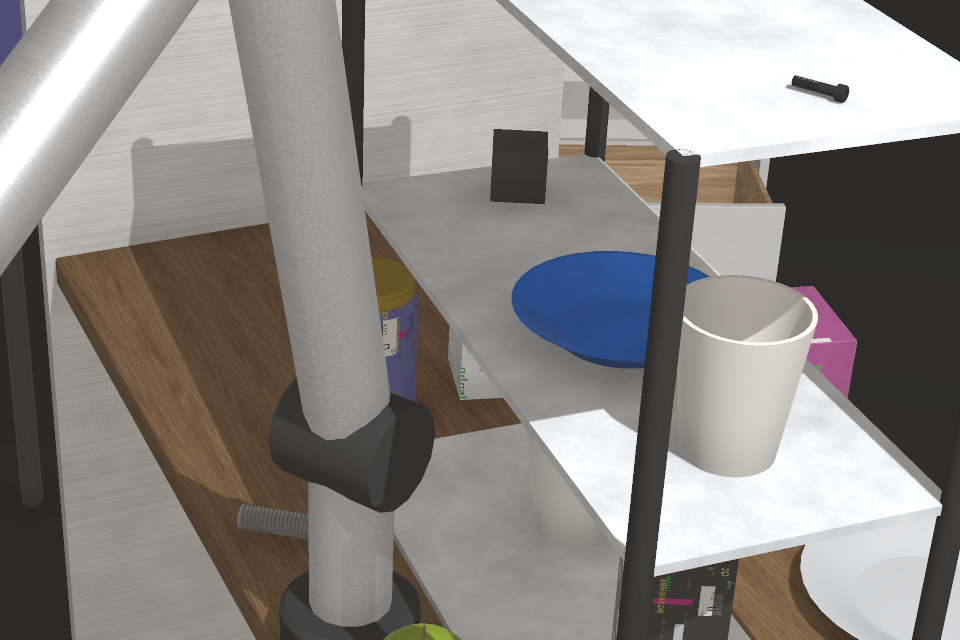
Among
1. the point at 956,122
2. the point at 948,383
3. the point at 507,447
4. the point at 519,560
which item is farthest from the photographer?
the point at 948,383

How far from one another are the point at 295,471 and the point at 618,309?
0.243 m

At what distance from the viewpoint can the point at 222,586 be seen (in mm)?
2111

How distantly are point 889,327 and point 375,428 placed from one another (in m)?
1.993

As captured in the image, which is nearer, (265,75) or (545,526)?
(265,75)

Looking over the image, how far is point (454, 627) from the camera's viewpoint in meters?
1.350

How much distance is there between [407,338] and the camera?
1.542 meters

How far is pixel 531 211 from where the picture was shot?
1.389 m

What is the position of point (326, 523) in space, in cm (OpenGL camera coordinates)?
(-10.4, -13.8, -126.3)

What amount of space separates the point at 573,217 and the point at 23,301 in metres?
1.188

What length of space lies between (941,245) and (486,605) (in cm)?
214.9

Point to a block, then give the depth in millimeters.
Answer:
[519, 166], 1385 millimeters

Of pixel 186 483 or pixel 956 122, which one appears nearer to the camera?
pixel 956 122

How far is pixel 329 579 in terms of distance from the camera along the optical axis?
4.216 ft

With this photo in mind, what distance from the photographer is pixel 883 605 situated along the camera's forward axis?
1399 mm

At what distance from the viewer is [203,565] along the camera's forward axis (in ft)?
6.840

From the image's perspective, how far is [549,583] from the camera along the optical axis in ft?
4.591

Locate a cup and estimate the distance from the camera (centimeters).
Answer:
[739,376], 105.0 centimeters

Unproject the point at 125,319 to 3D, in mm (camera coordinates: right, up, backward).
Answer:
(-329, 0, -1728)
